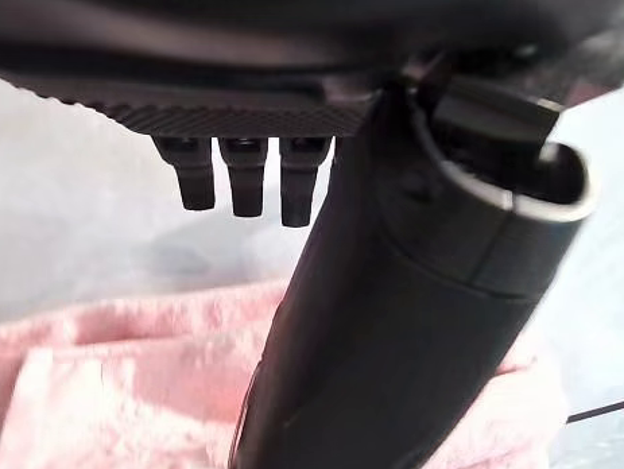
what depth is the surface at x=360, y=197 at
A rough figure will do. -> 6 centimeters
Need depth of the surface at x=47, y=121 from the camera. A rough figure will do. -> 27 centimeters
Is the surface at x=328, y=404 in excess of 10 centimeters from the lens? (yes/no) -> no
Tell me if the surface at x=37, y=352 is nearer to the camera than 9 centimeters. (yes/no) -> no
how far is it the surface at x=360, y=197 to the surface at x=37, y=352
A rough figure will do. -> 24 centimeters
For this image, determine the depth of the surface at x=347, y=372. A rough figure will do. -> 7 centimeters
